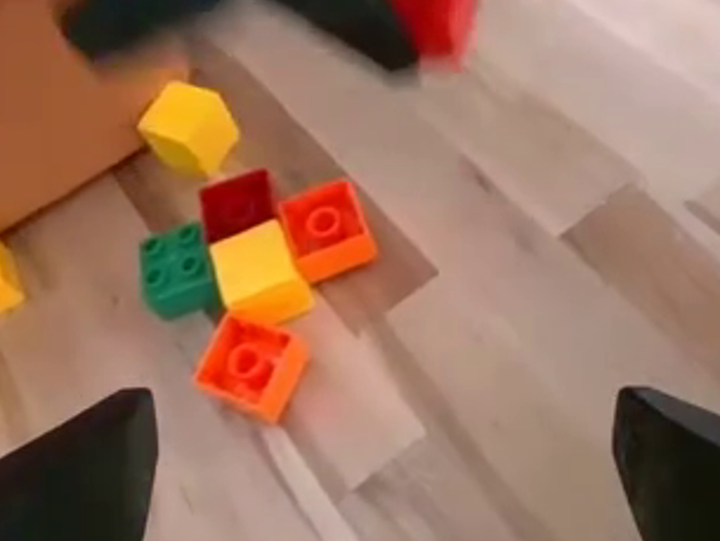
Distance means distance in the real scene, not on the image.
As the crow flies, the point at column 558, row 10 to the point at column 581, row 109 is 6 centimetres.
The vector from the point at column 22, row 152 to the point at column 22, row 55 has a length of 5 centimetres.
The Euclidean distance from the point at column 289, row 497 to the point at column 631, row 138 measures 20 centimetres.
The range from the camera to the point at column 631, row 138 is 32 centimetres.
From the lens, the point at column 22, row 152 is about 33 centimetres away.
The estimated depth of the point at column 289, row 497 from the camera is 28 centimetres.
